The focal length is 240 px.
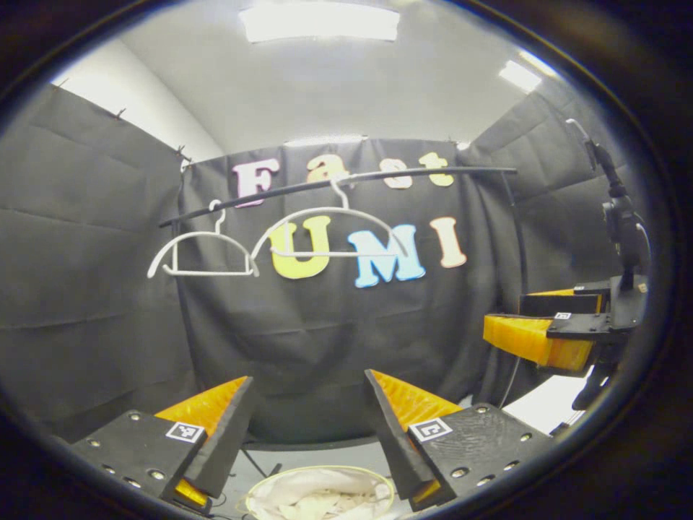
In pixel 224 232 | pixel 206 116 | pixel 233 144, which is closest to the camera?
pixel 224 232

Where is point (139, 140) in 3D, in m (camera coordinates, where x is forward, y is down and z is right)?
(0.735, -0.813, -1.128)

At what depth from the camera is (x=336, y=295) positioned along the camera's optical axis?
1.037 metres

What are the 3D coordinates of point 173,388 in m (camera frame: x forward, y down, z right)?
(0.650, 0.662, -0.729)

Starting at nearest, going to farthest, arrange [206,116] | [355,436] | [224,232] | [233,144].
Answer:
[355,436] < [224,232] < [206,116] < [233,144]

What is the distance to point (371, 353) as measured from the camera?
93.8cm

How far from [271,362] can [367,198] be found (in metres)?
1.041

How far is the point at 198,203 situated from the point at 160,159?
0.454 m

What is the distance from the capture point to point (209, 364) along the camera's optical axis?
866mm

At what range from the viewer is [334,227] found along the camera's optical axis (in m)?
1.184

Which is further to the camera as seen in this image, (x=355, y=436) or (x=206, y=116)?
(x=206, y=116)

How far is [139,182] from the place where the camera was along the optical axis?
77.2cm

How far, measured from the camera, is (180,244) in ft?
3.290

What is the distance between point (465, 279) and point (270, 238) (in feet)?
3.340

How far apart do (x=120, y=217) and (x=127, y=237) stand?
119 millimetres

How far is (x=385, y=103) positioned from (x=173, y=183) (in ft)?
7.829

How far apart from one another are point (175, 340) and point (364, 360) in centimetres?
88.7

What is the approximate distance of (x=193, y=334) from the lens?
90.5 centimetres

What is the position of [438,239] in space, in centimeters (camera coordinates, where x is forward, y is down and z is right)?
(109.2, -11.6, 46.5)

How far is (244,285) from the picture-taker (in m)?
1.022

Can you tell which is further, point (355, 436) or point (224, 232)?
point (224, 232)

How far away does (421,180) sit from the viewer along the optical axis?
1.199m

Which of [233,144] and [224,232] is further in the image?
[233,144]
